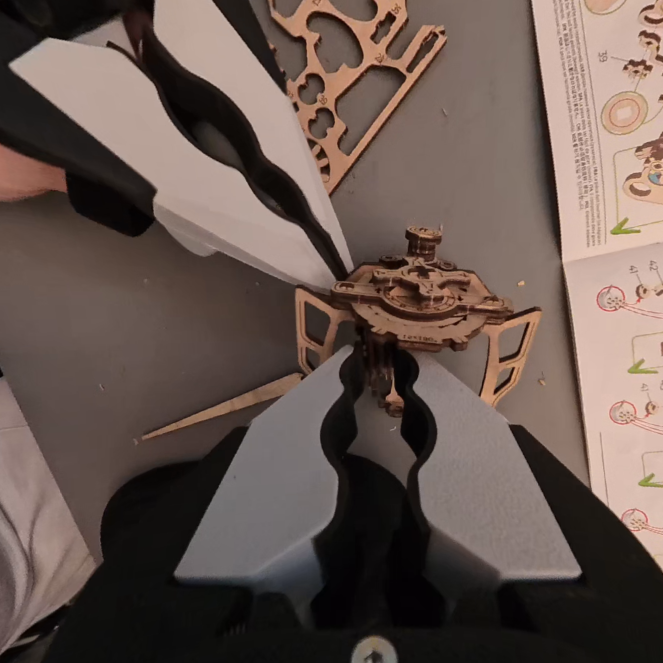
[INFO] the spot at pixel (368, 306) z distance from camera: 12.2 cm
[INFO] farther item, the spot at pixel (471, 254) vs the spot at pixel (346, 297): The spot at pixel (471, 254)
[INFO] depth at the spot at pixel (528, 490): 7.1 cm
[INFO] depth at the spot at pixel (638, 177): 14.4 cm
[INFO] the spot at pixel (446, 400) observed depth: 9.9 cm
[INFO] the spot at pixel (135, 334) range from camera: 23.7 cm
